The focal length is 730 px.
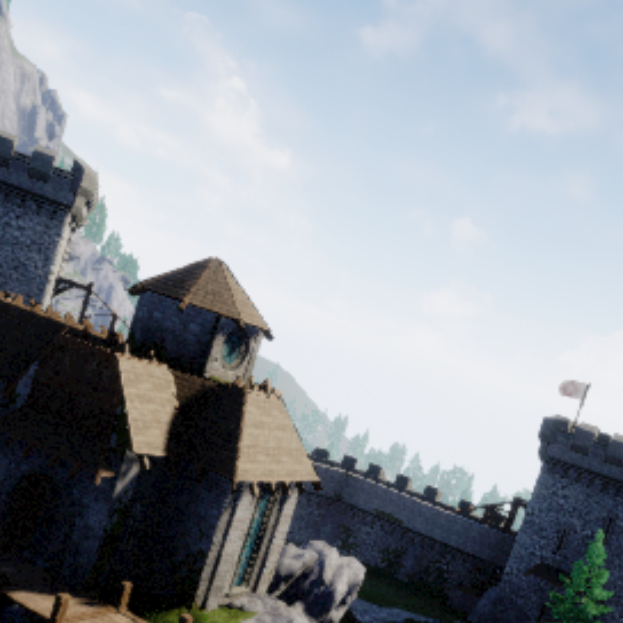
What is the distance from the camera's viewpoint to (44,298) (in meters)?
55.3

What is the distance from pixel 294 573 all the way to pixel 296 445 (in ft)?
21.2

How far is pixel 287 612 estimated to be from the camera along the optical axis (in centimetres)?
3123

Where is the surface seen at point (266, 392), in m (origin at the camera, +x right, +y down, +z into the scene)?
(-1.90, 3.85, 32.87)

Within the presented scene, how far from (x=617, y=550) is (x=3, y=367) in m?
41.8

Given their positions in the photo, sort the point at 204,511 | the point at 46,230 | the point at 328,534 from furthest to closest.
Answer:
the point at 328,534
the point at 46,230
the point at 204,511

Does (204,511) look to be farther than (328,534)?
No

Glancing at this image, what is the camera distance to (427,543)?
60016 millimetres

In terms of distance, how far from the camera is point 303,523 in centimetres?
6394

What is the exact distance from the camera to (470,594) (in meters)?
55.1

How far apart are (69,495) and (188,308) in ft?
29.7

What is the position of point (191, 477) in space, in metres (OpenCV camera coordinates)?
(-4.82, 6.90, 29.55)

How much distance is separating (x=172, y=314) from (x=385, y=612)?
28.0m

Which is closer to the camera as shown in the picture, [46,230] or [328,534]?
[46,230]

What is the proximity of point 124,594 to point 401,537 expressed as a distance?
38508 mm

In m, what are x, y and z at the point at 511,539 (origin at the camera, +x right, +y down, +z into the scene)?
(16.42, 18.69, 56.31)

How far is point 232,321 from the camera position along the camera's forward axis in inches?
1294

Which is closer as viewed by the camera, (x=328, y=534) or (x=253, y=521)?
(x=253, y=521)

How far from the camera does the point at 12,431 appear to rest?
2929 centimetres

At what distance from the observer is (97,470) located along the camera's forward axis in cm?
2703

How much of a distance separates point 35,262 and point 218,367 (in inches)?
1084

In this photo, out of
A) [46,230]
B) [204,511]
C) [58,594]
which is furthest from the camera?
[46,230]

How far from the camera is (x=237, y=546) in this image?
3010cm
